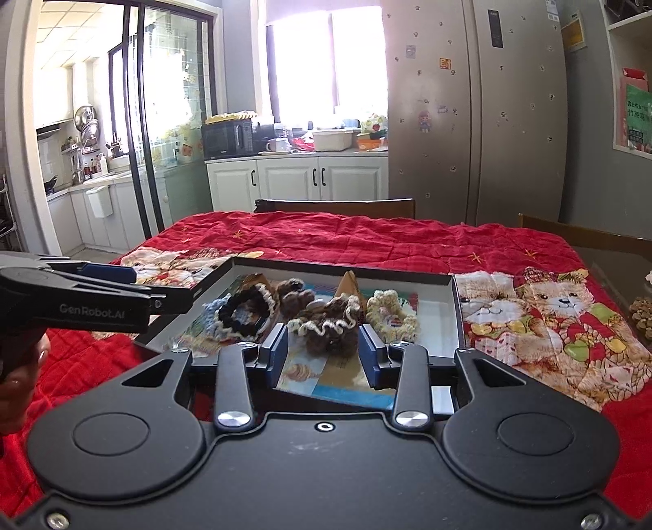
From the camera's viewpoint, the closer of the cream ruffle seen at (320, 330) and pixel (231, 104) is the cream ruffle seen at (320, 330).
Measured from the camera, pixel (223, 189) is 2.15 m away.
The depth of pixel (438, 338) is 0.31 m.
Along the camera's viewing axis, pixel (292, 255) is 0.53 m out.
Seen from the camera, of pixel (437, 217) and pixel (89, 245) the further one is pixel (89, 245).
